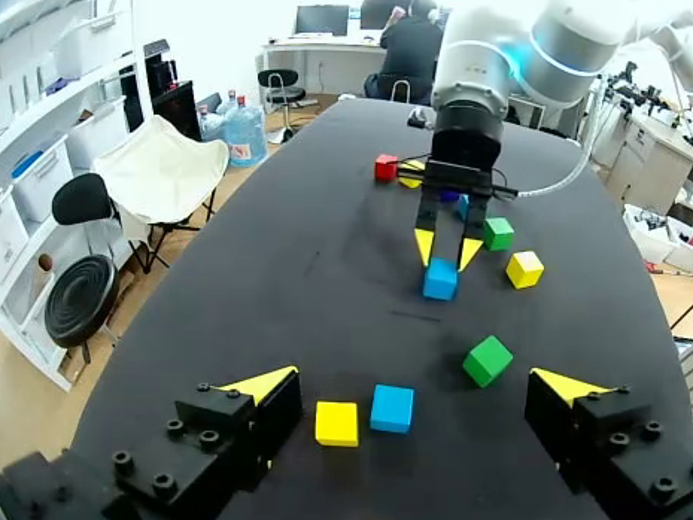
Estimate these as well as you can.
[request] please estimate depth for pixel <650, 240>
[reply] approximately 121.5 centimeters
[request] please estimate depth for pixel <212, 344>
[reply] approximately 29.3 centimeters
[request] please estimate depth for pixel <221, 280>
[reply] approximately 35.3 centimeters
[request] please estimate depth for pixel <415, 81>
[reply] approximately 173.3 centimeters
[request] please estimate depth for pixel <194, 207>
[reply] approximately 116.7 centimeters
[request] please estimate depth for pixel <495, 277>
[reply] approximately 34.1 centimeters
